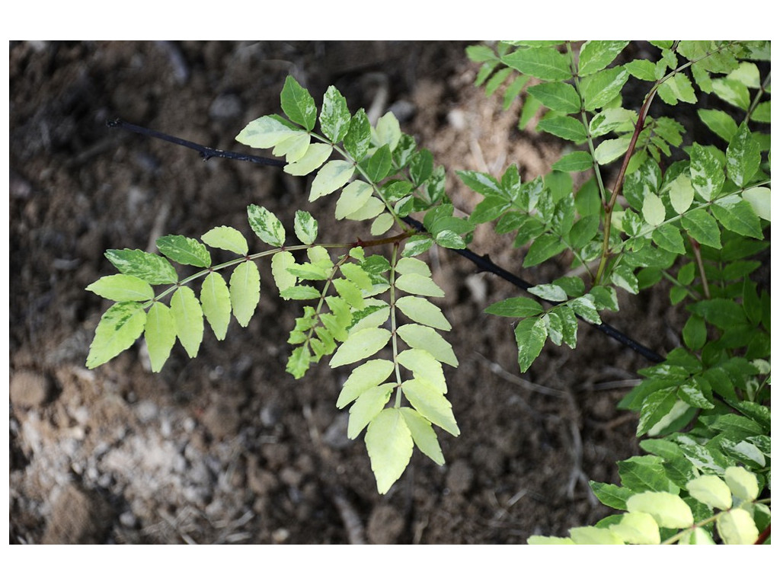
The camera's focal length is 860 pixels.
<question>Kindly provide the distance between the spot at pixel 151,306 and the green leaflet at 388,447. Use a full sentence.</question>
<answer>A string stretched from the spot at pixel 151,306 to the green leaflet at 388,447 would measure 13.8 cm.</answer>
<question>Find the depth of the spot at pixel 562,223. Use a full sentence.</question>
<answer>The camera sees the spot at pixel 562,223 at a depth of 47.9 cm.</answer>
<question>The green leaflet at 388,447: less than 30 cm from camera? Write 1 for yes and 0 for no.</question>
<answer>0</answer>
